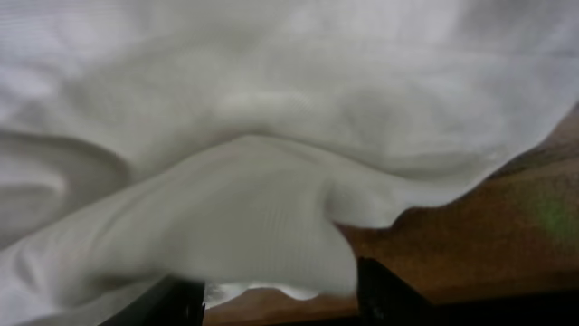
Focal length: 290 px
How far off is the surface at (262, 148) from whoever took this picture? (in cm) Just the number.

6.6

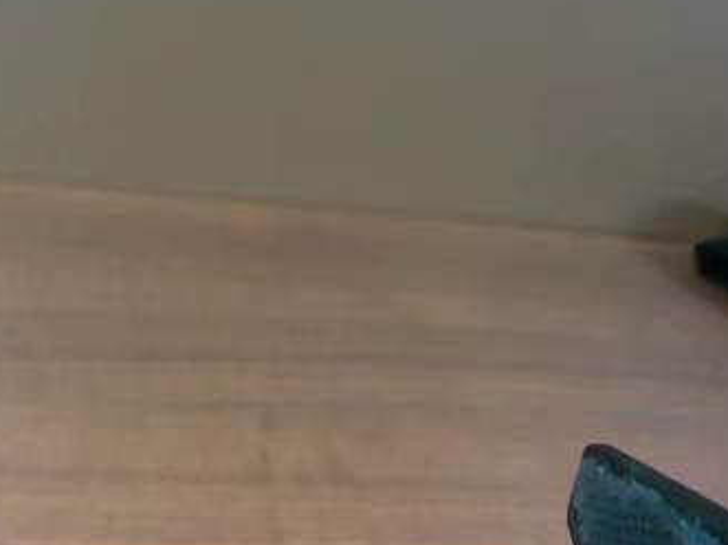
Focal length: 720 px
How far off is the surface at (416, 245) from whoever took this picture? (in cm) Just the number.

62.7

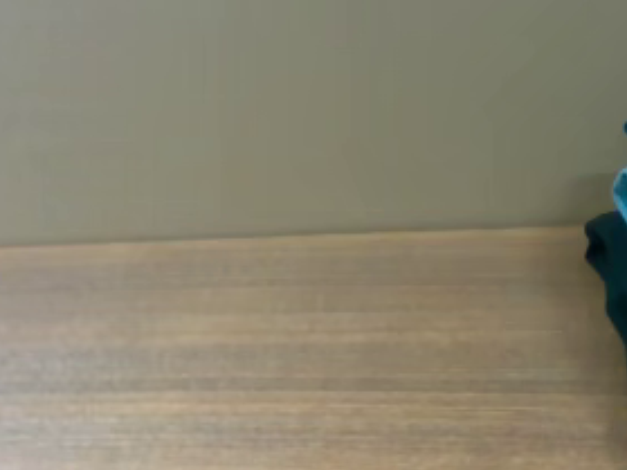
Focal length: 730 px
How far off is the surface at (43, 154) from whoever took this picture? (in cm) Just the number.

70.0

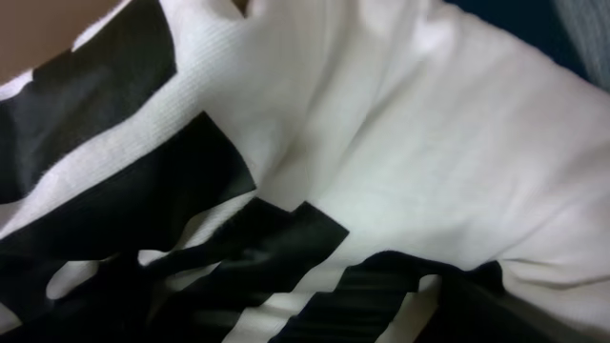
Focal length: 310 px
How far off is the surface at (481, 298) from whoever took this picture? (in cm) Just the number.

7.5

